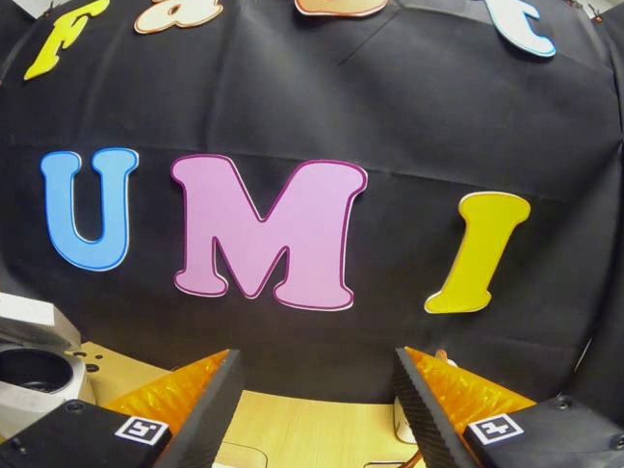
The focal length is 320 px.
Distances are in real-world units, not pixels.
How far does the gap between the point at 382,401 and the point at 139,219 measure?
0.74 m

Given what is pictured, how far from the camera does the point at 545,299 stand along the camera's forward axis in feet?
1.74

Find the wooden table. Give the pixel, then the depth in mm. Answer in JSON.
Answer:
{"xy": [309, 454], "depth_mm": 467}

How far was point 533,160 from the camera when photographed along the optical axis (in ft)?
1.60

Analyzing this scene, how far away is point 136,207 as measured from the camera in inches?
21.44

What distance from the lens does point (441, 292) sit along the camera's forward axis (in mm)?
566

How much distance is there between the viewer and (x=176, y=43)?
488 millimetres

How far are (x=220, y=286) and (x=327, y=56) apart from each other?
548mm

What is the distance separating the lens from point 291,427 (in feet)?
1.84

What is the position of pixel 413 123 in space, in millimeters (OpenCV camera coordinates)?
(183, -223, 499)

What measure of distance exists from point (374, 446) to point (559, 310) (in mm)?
528

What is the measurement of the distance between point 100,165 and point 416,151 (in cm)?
63.2

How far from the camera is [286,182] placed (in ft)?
1.69

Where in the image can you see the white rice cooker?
[15,381]

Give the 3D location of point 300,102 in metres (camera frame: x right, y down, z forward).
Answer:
(-0.020, -0.265, 0.502)

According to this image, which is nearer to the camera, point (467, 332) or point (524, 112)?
point (524, 112)

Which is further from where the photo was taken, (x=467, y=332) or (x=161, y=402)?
(x=467, y=332)

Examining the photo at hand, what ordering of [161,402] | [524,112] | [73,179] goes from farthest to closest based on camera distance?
1. [73,179]
2. [524,112]
3. [161,402]

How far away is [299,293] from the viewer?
1.829ft
